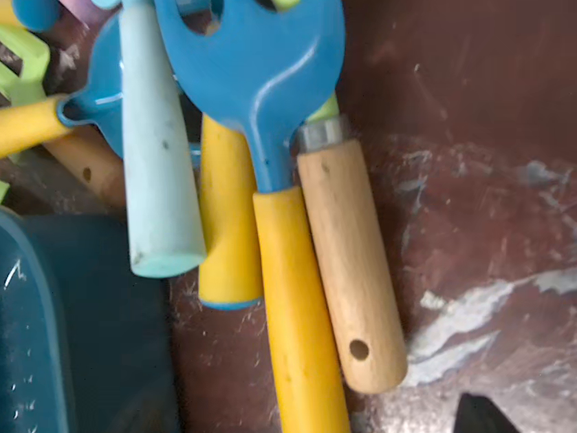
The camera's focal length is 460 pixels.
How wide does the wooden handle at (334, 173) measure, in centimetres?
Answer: Just about 2.2 centimetres.
